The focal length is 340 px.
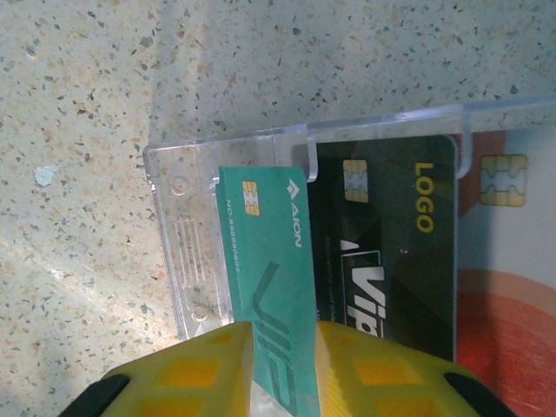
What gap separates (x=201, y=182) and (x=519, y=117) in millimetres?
158

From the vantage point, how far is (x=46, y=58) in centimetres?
13.5

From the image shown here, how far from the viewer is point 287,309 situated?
0.346 feet

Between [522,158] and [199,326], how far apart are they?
0.148 m

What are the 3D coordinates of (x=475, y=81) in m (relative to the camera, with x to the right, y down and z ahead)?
(0.094, -0.063, 0.161)

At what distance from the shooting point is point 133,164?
0.148m

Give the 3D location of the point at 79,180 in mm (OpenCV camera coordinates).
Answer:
(-86, -14, 146)

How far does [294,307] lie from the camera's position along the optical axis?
0.103 m

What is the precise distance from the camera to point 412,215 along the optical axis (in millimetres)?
76

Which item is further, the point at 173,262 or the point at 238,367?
the point at 173,262

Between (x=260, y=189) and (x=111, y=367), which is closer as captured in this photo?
(x=260, y=189)

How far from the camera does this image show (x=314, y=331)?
9.8 cm

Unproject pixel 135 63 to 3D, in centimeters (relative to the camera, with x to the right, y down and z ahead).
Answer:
(-6.0, -6.1, 14.0)

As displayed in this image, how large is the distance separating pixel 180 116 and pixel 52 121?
0.052m

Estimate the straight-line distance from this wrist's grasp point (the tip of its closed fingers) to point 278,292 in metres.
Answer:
0.017

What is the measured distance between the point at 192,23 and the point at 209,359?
131 mm

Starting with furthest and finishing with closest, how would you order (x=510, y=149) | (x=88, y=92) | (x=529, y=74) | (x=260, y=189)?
1. (x=529, y=74)
2. (x=88, y=92)
3. (x=260, y=189)
4. (x=510, y=149)

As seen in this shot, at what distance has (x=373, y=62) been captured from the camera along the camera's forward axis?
0.502 feet

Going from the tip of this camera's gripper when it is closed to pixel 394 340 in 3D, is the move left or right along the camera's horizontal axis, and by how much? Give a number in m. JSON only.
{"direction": "right", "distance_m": 0.028}

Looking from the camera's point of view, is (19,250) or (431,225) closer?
(431,225)

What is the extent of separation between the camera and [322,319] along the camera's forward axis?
0.336 feet

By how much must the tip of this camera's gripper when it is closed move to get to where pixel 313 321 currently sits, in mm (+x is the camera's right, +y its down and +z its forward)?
(8, -3, 4)

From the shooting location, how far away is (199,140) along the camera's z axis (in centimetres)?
14.9

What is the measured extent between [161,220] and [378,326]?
0.347ft

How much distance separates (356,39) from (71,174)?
138 millimetres

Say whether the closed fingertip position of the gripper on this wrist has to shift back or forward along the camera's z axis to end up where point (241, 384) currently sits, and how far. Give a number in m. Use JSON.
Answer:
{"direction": "back", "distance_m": 0.021}

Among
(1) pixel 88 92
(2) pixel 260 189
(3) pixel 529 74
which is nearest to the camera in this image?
(2) pixel 260 189
